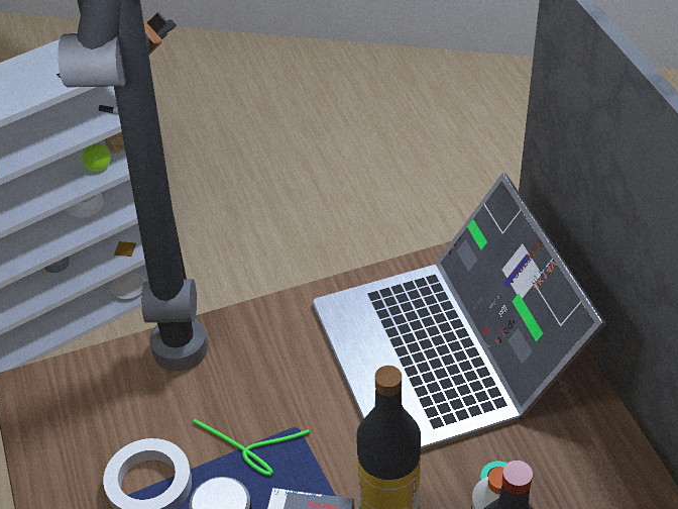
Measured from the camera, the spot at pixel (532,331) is 1.55 m away.
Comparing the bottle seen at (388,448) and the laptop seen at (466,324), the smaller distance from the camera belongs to the bottle.
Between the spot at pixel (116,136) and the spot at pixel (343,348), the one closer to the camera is the spot at pixel (343,348).
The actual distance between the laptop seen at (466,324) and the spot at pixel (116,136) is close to 1.31 m.
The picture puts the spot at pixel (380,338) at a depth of 1.65 m.
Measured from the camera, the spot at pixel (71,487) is 1.51 m away.
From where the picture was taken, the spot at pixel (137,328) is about 2.91 m away.
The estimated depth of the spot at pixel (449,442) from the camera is 1.54 m.
